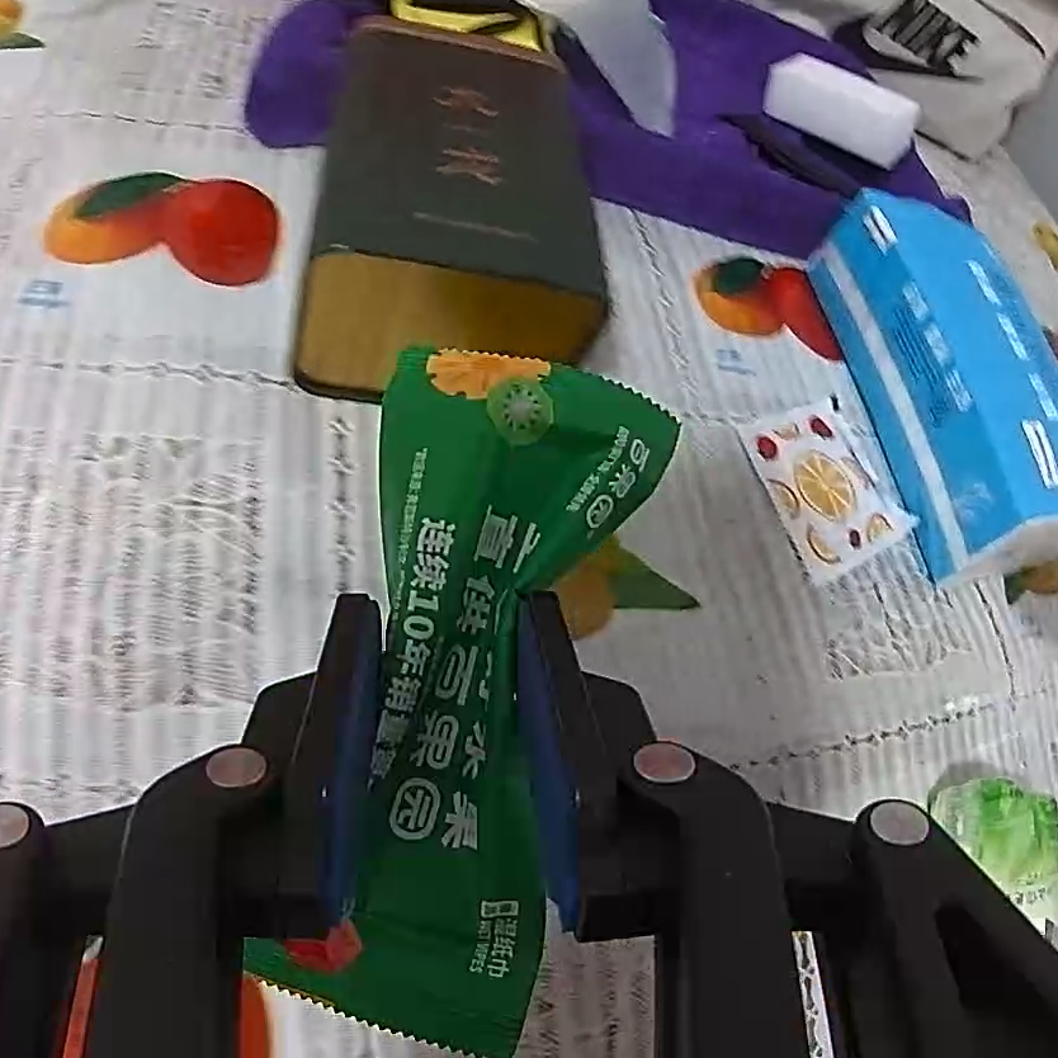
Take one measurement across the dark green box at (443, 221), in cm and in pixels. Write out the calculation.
Actual span ≈ 7.5 cm
Edges: (318, 199), (599, 249)
Span in the image = √((599 − 318)² + (249 − 199)²) = 285 px
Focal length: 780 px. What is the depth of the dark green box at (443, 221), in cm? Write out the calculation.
Depth = focal length × actual span ÷ span in the image = 780 × 7.5 ÷ 285 = 20.5 cm
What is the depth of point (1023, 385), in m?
0.23
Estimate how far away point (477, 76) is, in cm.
23.3
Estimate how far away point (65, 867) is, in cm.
6.4
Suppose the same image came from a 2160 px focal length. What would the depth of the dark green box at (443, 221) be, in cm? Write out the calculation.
Depth = focal length × actual span ÷ span in the image = 2160 × 7.5 ÷ 285 = 56.8 cm
